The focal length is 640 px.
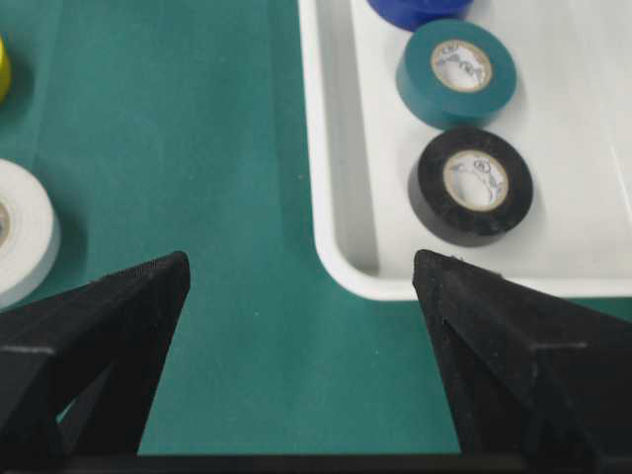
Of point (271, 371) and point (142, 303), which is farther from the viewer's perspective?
point (271, 371)

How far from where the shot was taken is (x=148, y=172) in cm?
35.0

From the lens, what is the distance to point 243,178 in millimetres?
357

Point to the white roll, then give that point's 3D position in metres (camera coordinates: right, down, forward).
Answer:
[25,238], at (-0.136, -0.004, 0.305)

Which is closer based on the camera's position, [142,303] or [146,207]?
[142,303]

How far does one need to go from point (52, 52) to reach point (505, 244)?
28.2 centimetres

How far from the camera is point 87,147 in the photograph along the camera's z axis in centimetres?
35.0

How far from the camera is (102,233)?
0.33 meters

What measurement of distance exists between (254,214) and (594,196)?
0.21m

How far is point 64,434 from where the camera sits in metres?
0.12

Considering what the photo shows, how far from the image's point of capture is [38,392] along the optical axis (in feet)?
0.29

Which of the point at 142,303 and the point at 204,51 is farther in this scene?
the point at 204,51

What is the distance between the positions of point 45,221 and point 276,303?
12.0 cm

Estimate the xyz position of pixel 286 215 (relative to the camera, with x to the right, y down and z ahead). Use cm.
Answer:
(-1.4, -1.7, 35.2)

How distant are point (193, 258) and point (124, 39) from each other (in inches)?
5.67

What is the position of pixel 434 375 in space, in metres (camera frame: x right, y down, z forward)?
(0.064, 0.066, 0.331)

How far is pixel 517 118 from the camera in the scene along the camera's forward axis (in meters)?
0.40

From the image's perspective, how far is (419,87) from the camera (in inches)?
14.77
